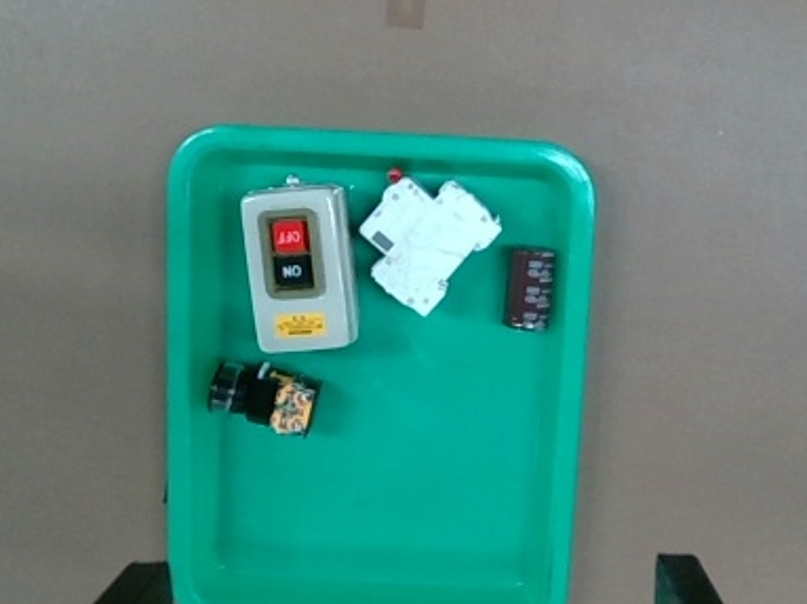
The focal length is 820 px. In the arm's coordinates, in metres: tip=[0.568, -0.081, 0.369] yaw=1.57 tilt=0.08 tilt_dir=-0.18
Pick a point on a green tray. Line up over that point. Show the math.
Green tray: at (418, 514)
Where the gripper would land: (462, 268)
Gap right in the image ~ -0.033 m
Gap up in the image ~ -0.170 m
Image right, in the arm's axes = (cos(yaw), sin(yaw)) = (cos(1.57), sin(1.57)) = (0.001, 1.000)
Image up, in the arm's axes = (-sin(yaw), cos(yaw)) = (-1.000, 0.001)
Move = gap right * image right + gap up * image up = -0.033 * (0.001, 1.000) + (-0.170) * (-1.000, 0.001) = (0.170, -0.033) m
New position = tip + move = (0.568, -0.081) + (0.170, -0.033) = (0.738, -0.114) m
Length of the move = sqrt(0.170**2 + (-0.033)**2) = 0.173 m
Lined up already (within 0.02 m)? 0.173 >= 0.02, so no
